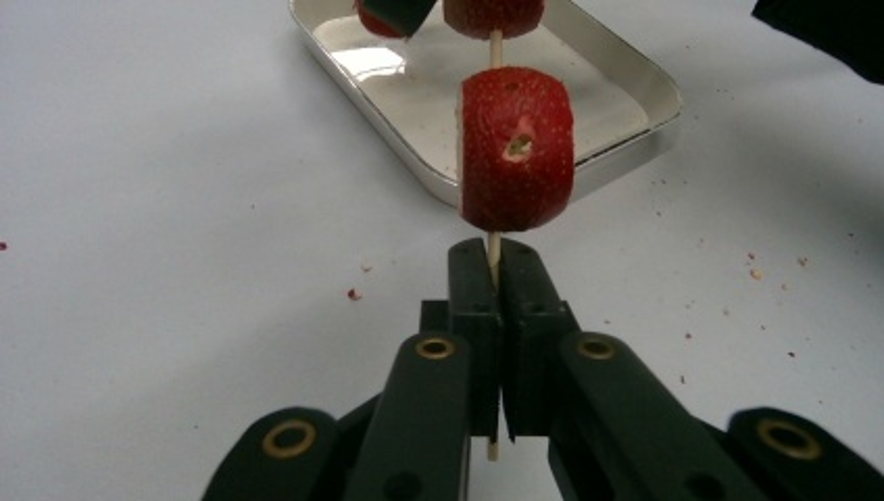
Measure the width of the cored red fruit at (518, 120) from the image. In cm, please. 2
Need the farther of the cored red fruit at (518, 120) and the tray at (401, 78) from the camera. tray
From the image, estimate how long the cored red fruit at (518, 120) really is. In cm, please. 3
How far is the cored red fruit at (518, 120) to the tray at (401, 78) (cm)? 15
